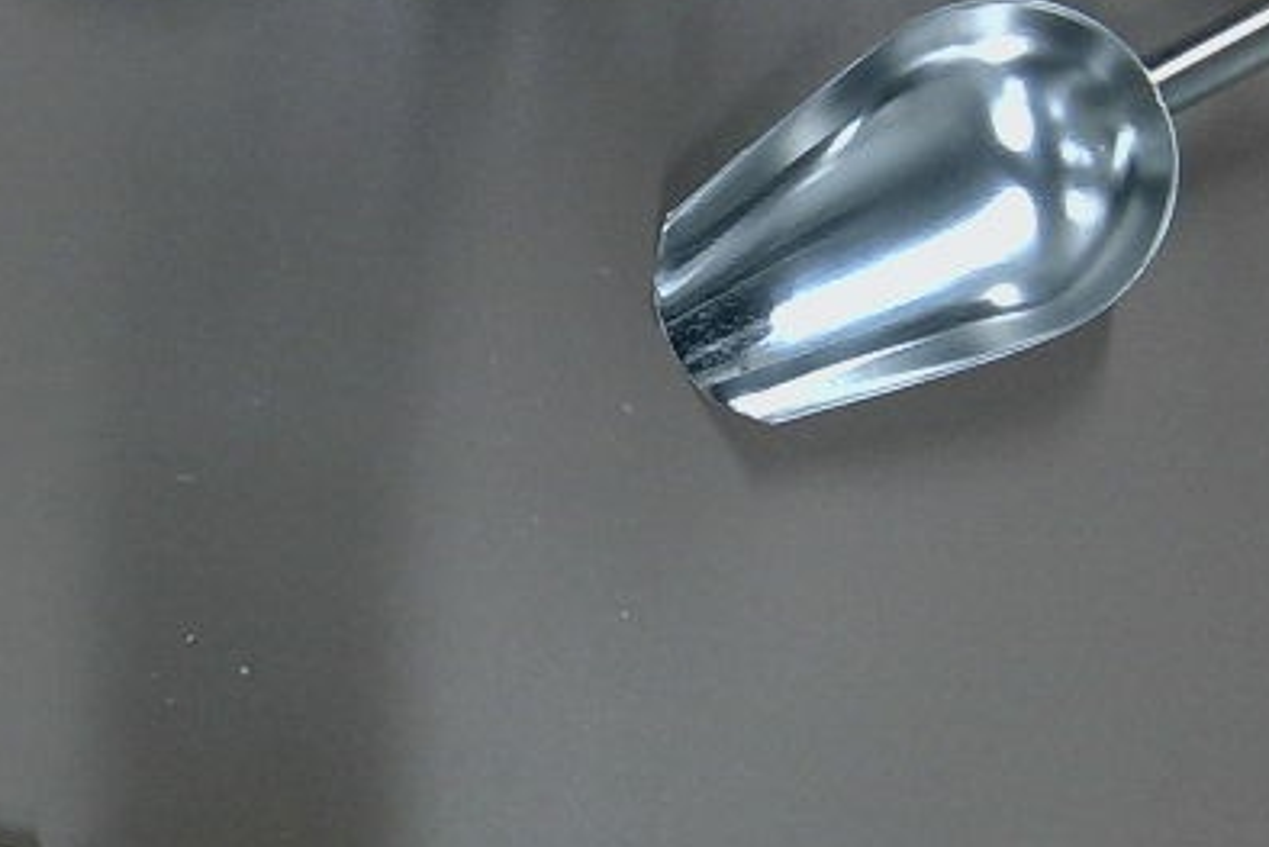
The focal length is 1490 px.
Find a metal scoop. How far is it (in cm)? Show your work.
Position in the image: (961, 201)
Opposite edges: (1032, 2), (1126, 287)
Apparent size = √((1126 - 1032)² + (287 - 2)²) = 300 px
Physical size ≈ 8.4 cm
Depth = focal length · physical size / apparent size = 1490 · 8.4 / 300 = 41.7 cm
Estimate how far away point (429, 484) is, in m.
0.462
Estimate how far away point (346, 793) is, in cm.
45.9
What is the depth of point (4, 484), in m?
0.468
